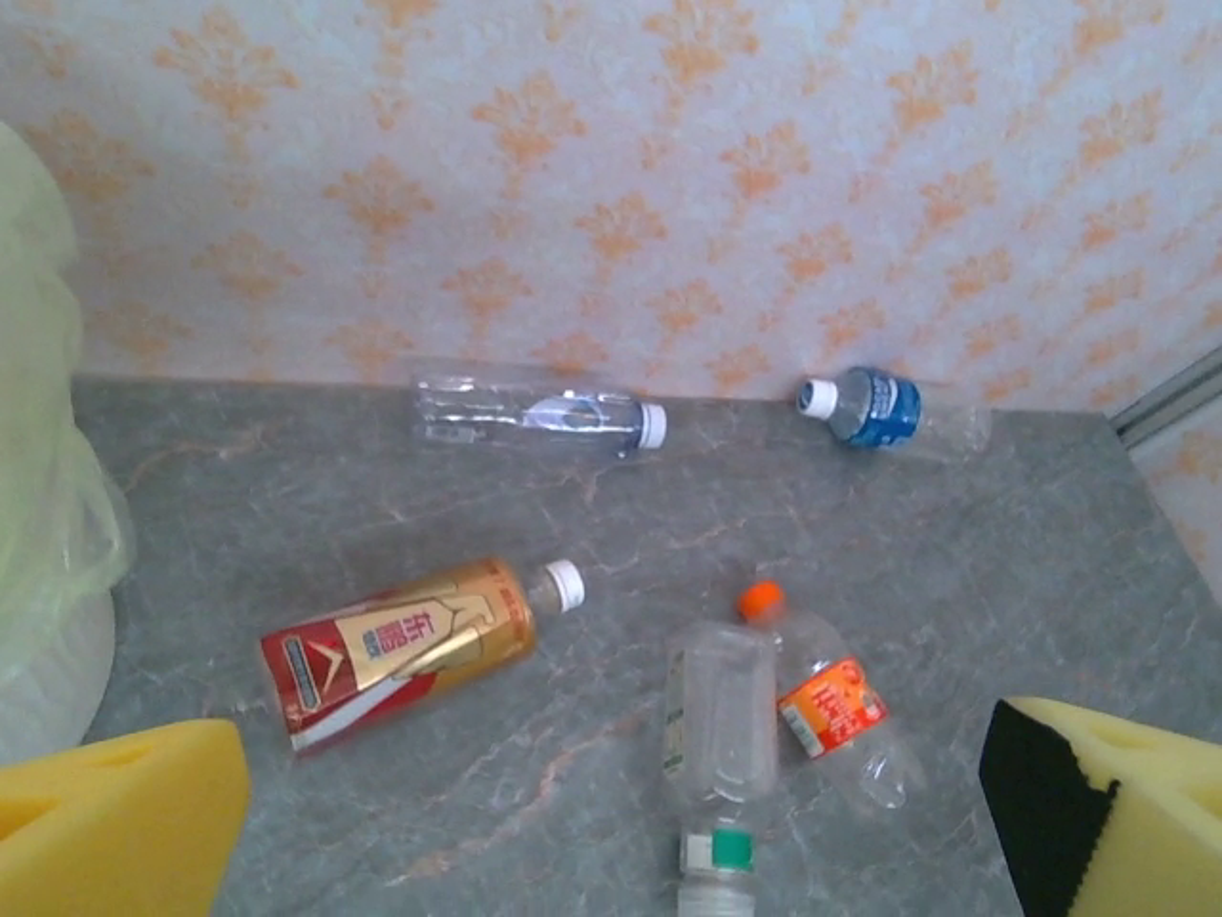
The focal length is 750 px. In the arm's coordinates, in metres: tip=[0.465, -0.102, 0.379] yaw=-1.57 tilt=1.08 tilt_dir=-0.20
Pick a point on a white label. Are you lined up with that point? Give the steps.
White label: at (673, 749)
Spot straight below the gripper: (378, 904)
Error right in the picture ≈ 0.152 m
Error up in the picture ≈ 0.080 m
Picture right, in the arm's axes = (cos(yaw), sin(yaw)) = (cos(-1.57), sin(-1.57)) = (0.001, -1.000)
Picture up, in the arm's axes = (-sin(yaw), cos(yaw)) = (1.000, 0.001)
Move = error right × picture right + error up × picture up = 0.152 × (0.001, -1.000) + 0.080 × (1.000, 0.001) = (0.080, -0.152) m
New position = tip + move = (0.465, -0.102) + (0.080, -0.152) = (0.545, -0.254) m
Length of the move = √(0.080² + (-0.152)²) = 0.172 m
Lined up (within 0.02 m)? 0.172 ≥ 0.02, so no
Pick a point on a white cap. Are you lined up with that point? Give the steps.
White cap: at (562, 572)
Spot straight below the gripper: (378, 904)
Error right in the picture ≈ 0.077 m
Error up in the picture ≈ 0.174 m
Picture right, in the arm's axes = (cos(yaw), sin(yaw)) = (cos(-1.57), sin(-1.57)) = (0.001, -1.000)
Picture up, in the arm's axes = (-sin(yaw), cos(yaw)) = (1.000, 0.001)
Move = error right × picture right + error up × picture up = 0.077 × (0.001, -1.000) + 0.174 × (1.000, 0.001) = (0.174, -0.077) m
New position = tip + move = (0.465, -0.102) + (0.174, -0.077) = (0.639, -0.179) m
Length of the move = √(0.174² + (-0.077)²) = 0.190 m
Lined up (within 0.02 m)? 0.190 ≥ 0.02, so no
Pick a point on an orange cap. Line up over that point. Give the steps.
Orange cap: at (760, 602)
Spot straight below the gripper: (378, 904)
Error right in the picture ≈ 0.218 m
Error up in the picture ≈ 0.178 m
Picture right, in the arm's axes = (cos(yaw), sin(yaw)) = (cos(-1.57), sin(-1.57)) = (0.001, -1.000)
Picture up, in the arm's axes = (-sin(yaw), cos(yaw)) = (1.000, 0.001)
Move = error right × picture right + error up × picture up = 0.218 × (0.001, -1.000) + 0.178 × (1.000, 0.001) = (0.178, -0.218) m
New position = tip + move = (0.465, -0.102) + (0.178, -0.218) = (0.643, -0.320) m
Length of the move = √(0.178² + (-0.218)²) = 0.281 m
Lined up before moving (within 0.02 m)? 0.281 ≥ 0.02, so no
